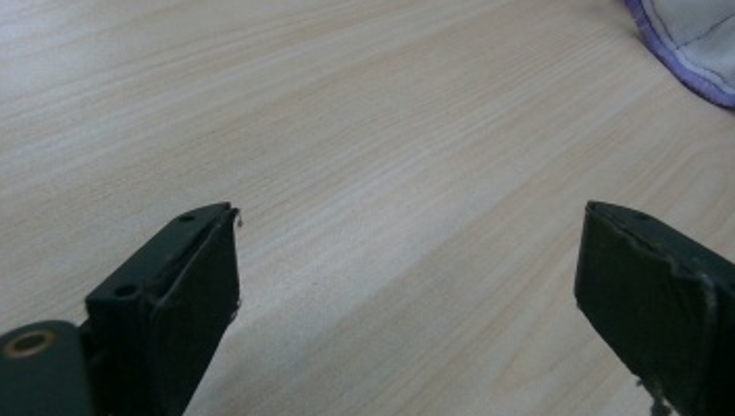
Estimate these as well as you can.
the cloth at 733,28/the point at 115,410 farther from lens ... the cloth at 733,28
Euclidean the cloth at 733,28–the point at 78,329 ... 28.6cm
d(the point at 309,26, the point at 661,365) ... 17.4cm
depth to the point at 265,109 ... 16.3cm
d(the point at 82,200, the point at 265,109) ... 6.5cm
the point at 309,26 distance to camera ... 19.2cm
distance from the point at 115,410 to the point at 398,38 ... 17.7cm
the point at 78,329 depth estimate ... 6.3cm
